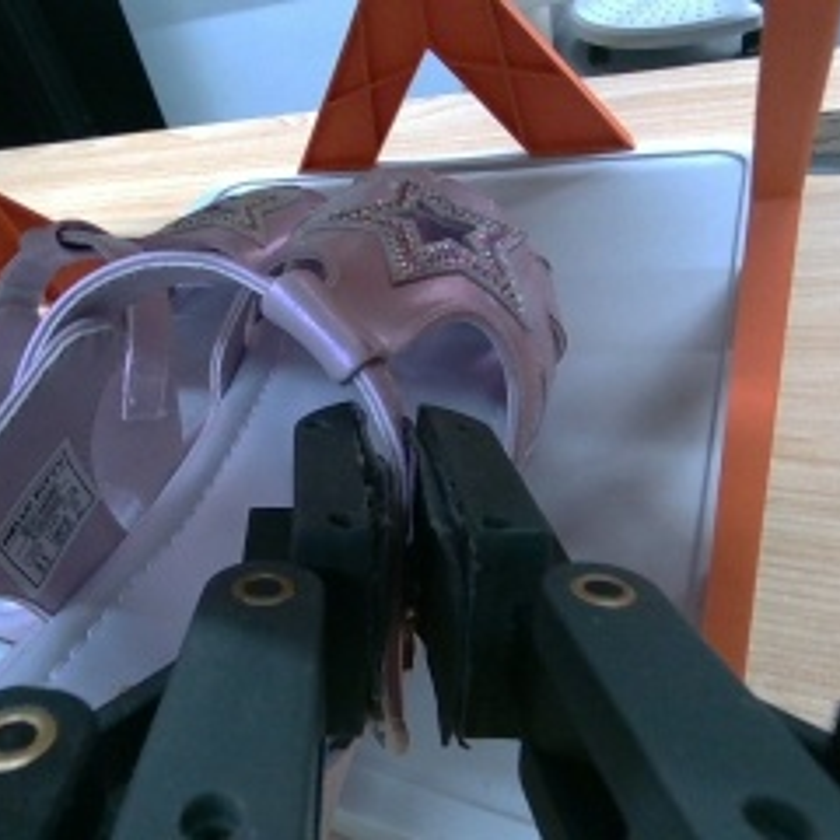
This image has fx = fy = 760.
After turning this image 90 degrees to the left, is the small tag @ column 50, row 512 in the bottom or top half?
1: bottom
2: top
1: bottom
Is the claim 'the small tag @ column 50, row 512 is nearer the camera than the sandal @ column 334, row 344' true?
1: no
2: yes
1: no
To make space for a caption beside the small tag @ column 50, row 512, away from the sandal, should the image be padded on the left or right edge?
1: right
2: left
2: left
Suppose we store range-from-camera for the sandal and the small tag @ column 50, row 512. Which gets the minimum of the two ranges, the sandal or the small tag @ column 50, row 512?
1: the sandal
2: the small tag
1: the sandal
